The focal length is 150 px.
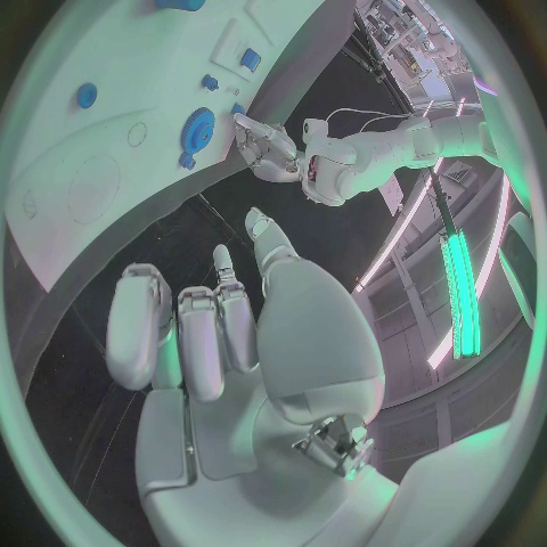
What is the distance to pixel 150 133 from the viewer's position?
0.377 feet

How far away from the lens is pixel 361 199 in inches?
38.21

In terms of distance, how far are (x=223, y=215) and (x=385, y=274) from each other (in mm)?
3043

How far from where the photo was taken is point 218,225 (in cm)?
85.2

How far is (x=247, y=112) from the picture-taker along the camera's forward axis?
0.274 m

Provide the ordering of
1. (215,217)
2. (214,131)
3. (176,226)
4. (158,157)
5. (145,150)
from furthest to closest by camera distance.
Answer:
1. (215,217)
2. (176,226)
3. (214,131)
4. (158,157)
5. (145,150)

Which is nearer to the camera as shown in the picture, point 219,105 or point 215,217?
point 219,105

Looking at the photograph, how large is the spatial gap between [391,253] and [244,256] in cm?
288.6

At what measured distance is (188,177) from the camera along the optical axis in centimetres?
25.8

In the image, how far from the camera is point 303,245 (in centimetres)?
103.4

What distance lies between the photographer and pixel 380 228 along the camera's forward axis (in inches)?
40.61

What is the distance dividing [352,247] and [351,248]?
1.3cm

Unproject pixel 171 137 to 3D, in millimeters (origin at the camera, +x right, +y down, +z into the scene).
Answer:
(-128, -143, 149)

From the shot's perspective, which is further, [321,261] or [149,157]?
[321,261]

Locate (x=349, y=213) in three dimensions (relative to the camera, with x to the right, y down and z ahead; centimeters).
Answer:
(58.4, -34.4, 99.5)

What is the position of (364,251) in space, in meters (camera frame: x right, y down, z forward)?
(0.759, -0.138, 1.082)

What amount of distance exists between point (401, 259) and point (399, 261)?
0.279 metres

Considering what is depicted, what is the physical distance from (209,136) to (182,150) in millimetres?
45

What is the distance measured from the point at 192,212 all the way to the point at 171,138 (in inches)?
25.03

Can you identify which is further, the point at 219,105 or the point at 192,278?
the point at 192,278

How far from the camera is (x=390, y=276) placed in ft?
8.061

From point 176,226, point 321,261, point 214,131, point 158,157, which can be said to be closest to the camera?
point 158,157

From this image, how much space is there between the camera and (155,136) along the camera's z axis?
123mm
